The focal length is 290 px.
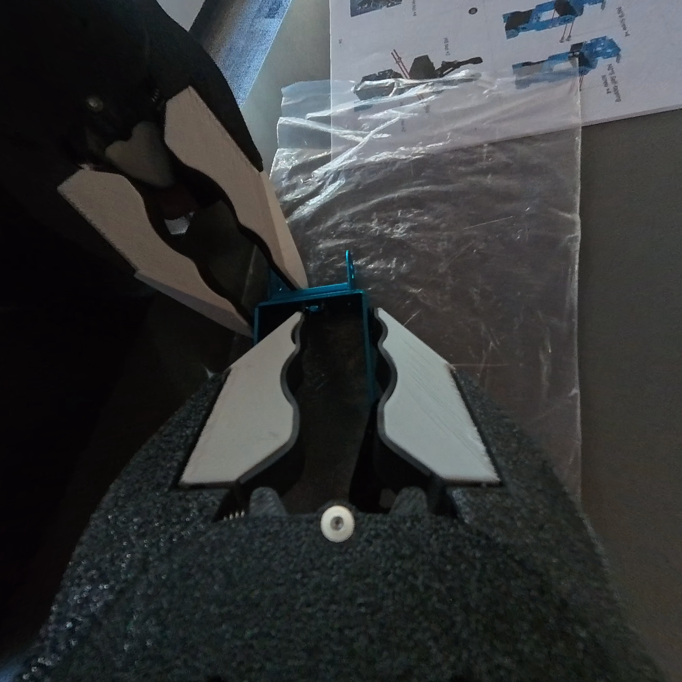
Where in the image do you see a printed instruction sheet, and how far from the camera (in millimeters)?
[443,29], 186 millimeters

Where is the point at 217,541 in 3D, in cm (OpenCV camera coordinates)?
(-2.1, 3.5, 4.9)

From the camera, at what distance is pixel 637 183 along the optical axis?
14.2 centimetres

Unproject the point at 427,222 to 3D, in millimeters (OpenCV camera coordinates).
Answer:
(49, -67, 162)

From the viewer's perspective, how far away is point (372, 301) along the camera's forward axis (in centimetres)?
15.9

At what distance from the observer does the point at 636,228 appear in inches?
5.43

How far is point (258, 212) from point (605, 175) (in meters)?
0.176

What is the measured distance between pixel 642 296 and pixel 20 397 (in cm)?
30.9

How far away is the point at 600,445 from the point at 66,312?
27.9 centimetres

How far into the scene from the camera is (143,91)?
11.7cm

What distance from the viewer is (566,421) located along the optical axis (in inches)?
5.03

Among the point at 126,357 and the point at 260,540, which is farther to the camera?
the point at 126,357

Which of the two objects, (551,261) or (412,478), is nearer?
(412,478)

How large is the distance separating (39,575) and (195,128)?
25.7 cm

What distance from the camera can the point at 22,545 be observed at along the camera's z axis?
0.161 meters

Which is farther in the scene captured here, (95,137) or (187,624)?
(95,137)

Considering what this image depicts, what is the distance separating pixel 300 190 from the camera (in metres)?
0.185

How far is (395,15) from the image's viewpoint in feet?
0.647
